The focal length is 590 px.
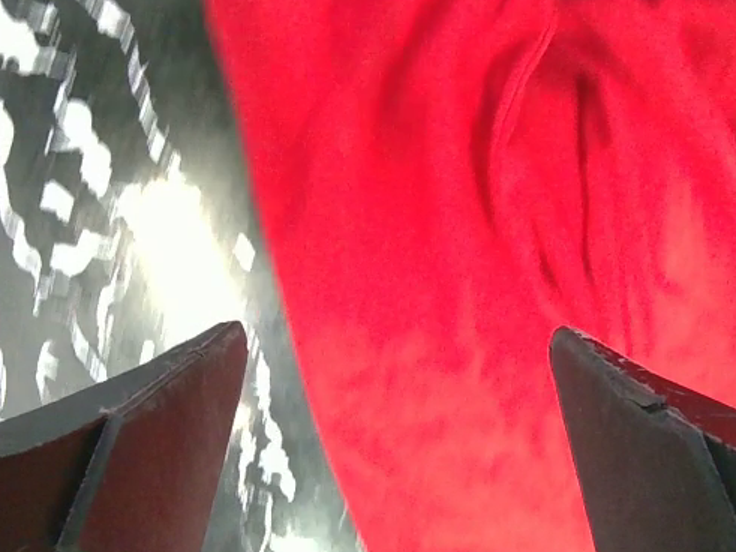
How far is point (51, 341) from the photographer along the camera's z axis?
0.24 m

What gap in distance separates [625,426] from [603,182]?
14.5cm

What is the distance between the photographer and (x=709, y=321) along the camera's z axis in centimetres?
25.6

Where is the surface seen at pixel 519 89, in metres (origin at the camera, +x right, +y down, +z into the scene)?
(0.054, -0.067, 0.205)

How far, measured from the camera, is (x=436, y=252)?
9.24 inches

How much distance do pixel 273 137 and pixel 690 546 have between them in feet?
0.61

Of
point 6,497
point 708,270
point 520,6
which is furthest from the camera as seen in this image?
point 708,270

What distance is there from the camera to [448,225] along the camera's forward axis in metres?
0.23

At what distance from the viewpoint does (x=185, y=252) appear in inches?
9.09

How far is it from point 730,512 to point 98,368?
0.23m

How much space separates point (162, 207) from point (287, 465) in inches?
4.91

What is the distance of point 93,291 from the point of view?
9.13 inches

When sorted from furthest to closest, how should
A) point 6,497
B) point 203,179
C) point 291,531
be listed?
1. point 291,531
2. point 203,179
3. point 6,497

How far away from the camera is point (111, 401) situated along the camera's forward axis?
95 millimetres

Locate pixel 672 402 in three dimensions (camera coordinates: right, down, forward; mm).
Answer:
(50, 21, 92)

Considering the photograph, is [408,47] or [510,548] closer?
[408,47]

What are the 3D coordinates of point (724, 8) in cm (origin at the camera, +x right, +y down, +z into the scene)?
(12.9, -9.7, 20.0)

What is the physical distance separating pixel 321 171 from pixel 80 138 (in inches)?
3.41

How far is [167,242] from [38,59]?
0.246 feet

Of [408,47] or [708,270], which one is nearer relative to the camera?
[408,47]

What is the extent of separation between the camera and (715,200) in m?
0.23

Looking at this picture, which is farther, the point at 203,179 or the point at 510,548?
the point at 510,548

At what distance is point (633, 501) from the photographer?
9.6 cm
